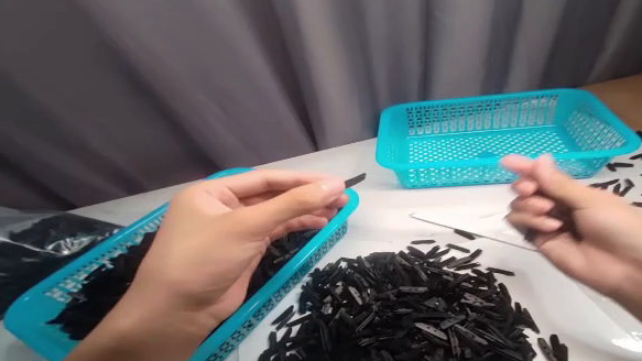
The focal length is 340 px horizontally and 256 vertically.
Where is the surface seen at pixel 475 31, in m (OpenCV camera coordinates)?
(0.203, -0.253, 0.463)

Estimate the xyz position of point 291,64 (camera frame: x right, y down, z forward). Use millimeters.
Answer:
(-29, -183, 472)

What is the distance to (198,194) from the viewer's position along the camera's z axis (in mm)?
199

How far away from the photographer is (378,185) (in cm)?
44.5

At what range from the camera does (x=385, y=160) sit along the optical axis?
0.411 metres

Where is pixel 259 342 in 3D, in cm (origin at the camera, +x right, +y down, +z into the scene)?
(-5.2, 18.5, 28.2)

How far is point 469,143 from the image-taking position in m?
0.482

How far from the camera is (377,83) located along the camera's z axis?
1.728ft

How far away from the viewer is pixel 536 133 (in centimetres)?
46.7

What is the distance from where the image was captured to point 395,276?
28.7 cm

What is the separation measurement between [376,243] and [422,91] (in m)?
0.329

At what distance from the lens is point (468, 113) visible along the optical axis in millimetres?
503

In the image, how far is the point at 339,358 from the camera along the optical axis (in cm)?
23.0
